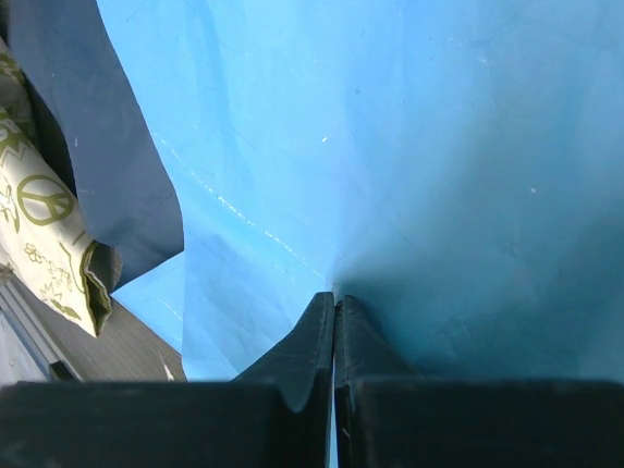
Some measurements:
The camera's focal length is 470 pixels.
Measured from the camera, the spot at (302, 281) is fifteen centimetres away.
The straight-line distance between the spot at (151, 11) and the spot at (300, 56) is seven centimetres.
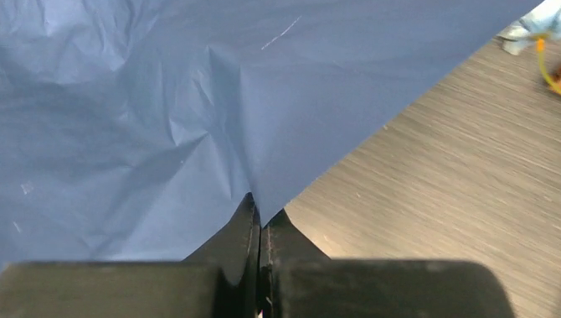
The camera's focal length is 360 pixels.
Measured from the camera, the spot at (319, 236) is thirty-six centimetres away.
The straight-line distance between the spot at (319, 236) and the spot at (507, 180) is eighteen centimetres.
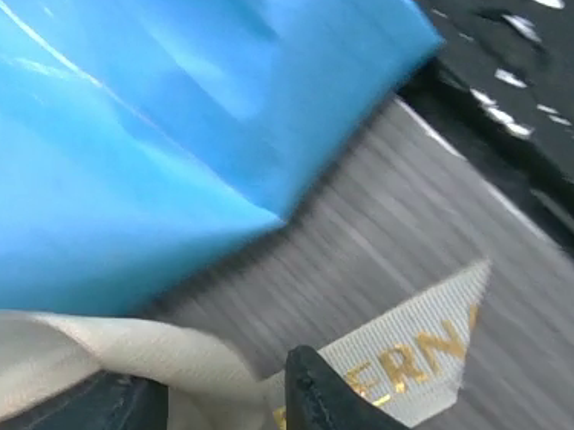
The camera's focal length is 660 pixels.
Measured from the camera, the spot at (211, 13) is thirteen centimetres away.
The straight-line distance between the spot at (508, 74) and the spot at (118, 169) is nine centimetres.
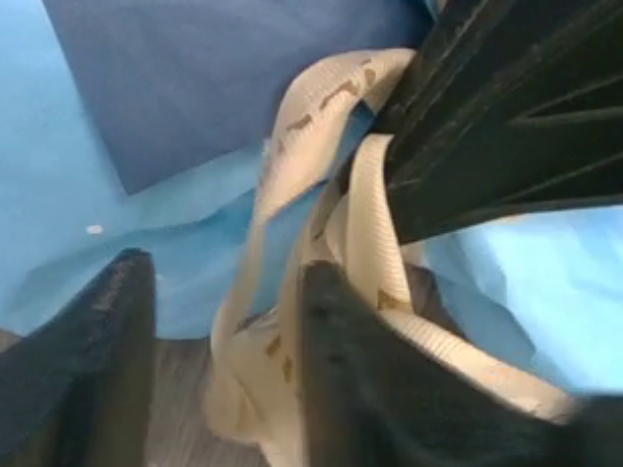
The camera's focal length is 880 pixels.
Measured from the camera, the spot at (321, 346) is eleven centimetres away.
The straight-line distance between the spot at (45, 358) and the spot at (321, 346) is three centimetres.
